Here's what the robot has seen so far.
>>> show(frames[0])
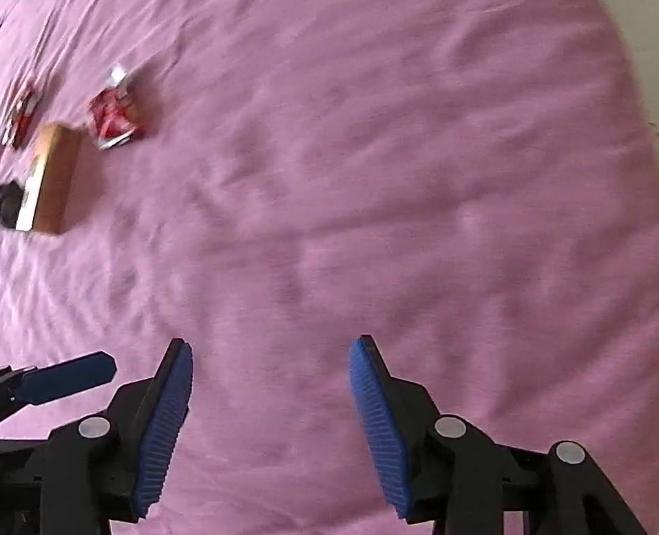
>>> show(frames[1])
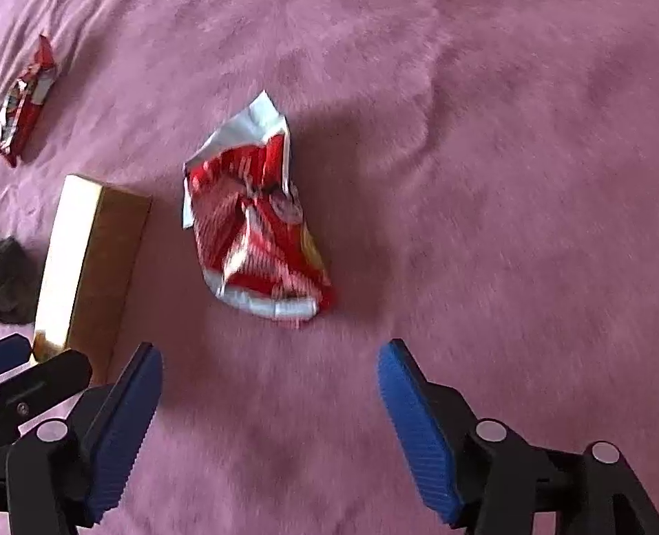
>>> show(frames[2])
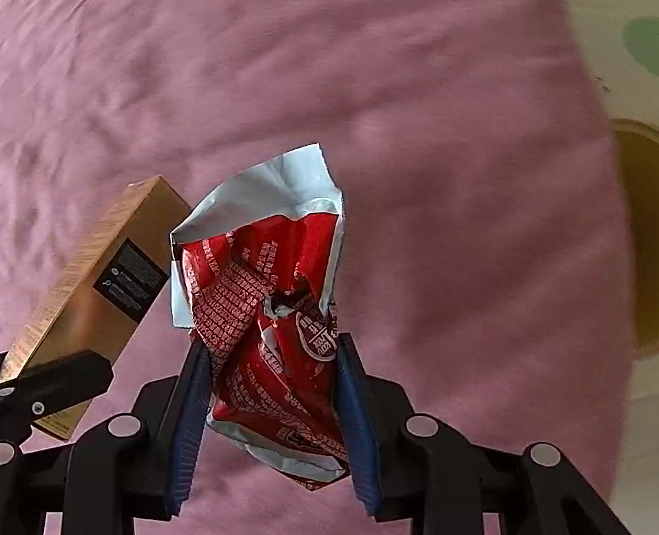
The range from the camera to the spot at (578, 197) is 20 cm.
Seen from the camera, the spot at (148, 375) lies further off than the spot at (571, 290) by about 5 cm.
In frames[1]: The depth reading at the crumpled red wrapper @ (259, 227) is 17 cm.
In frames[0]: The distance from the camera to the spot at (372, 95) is 27 cm.
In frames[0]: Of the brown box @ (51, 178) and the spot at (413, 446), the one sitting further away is the brown box @ (51, 178).
